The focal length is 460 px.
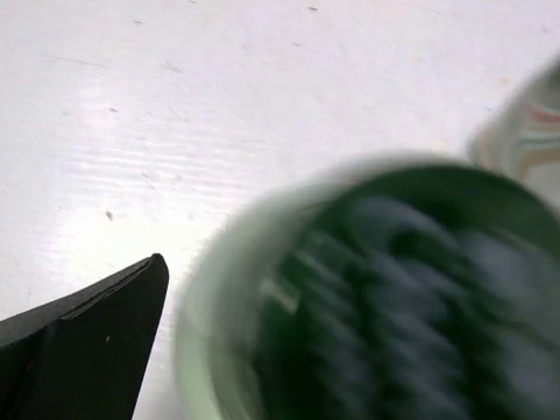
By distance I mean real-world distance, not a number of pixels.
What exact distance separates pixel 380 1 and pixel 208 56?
0.306 feet

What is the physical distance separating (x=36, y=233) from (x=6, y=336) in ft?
0.42

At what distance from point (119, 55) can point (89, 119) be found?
0.04 meters

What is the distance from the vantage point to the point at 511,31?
0.756 ft

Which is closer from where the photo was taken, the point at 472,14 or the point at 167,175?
the point at 167,175

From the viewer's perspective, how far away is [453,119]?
217mm

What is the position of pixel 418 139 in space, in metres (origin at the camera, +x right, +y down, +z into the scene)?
(0.066, -0.034, 0.214)

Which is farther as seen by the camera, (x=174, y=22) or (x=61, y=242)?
(x=174, y=22)

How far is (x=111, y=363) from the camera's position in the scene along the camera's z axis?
113 mm

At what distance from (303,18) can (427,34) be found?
0.211 ft

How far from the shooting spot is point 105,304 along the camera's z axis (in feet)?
0.36

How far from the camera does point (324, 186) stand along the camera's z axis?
207 millimetres

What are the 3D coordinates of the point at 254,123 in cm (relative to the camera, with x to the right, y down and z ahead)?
(-1.2, -4.0, 21.5)

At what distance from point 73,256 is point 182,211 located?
0.05 m

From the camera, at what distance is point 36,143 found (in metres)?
0.21

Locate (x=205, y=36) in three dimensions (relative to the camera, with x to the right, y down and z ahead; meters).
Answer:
(-0.036, -0.085, 0.228)

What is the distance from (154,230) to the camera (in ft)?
0.66

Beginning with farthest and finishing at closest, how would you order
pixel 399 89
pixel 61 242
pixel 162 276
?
pixel 399 89 → pixel 61 242 → pixel 162 276

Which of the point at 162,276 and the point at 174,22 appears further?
the point at 174,22

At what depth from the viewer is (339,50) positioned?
22.6cm

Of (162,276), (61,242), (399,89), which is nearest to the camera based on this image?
(162,276)

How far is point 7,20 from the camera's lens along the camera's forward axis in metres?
0.23
